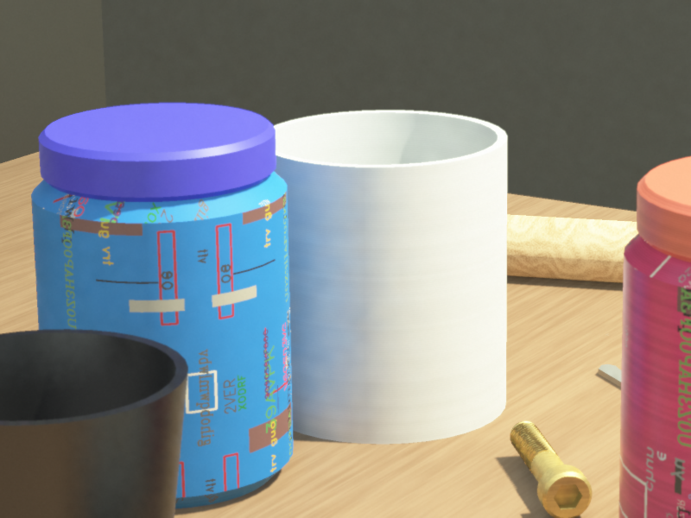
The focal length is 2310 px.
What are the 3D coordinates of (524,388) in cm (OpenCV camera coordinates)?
(6.3, 4.6, 81.2)

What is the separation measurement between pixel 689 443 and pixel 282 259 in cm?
16.5

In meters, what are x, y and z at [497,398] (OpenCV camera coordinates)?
(0.052, 0.047, 0.783)

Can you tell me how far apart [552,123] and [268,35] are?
0.476m

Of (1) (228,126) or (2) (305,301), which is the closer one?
(1) (228,126)

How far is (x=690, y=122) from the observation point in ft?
11.411

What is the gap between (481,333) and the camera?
0.767 m

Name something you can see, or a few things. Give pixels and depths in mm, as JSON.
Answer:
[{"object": "bolt", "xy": [551, 474], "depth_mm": 695}, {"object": "jar", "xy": [179, 269], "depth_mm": 684}]

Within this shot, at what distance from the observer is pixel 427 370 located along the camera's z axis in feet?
2.484

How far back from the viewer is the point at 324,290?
75.2cm

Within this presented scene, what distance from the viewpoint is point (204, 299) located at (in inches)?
27.11

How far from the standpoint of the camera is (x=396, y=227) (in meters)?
0.742

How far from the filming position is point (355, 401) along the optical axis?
759mm

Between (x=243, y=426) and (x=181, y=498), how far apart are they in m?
0.029

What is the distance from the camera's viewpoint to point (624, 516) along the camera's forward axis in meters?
0.629

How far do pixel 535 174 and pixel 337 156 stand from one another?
9.124 feet

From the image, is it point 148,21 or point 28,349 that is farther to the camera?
point 148,21

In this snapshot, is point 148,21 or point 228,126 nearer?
point 228,126
